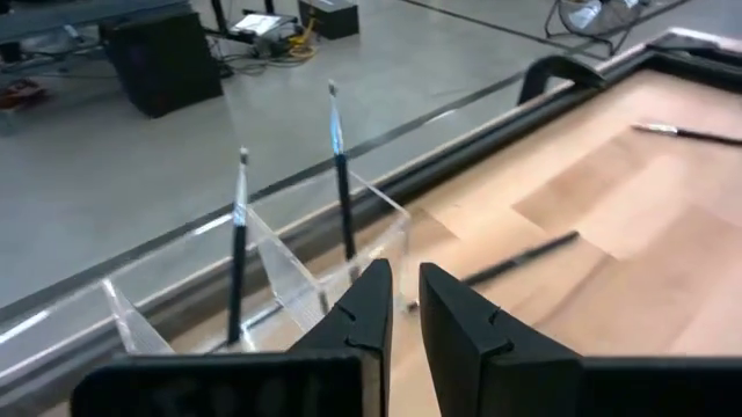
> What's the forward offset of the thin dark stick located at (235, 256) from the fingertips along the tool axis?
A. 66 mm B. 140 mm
A
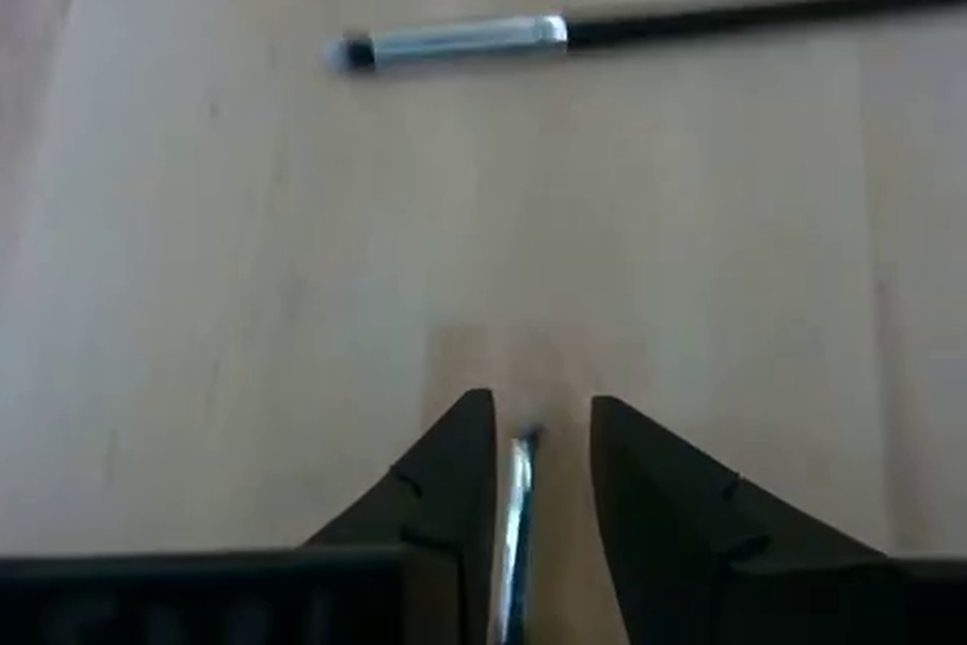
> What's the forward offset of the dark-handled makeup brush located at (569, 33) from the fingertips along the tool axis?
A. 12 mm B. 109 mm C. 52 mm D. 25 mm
C
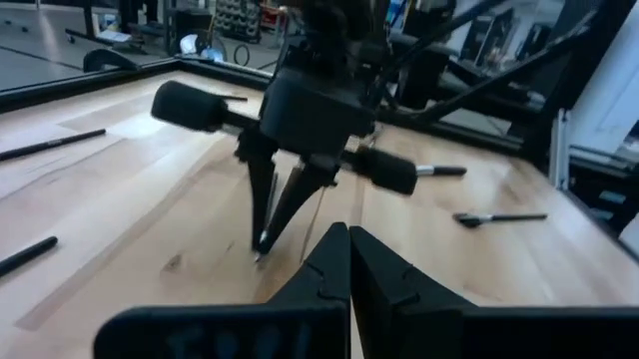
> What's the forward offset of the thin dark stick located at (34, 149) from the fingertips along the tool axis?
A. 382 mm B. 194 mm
B
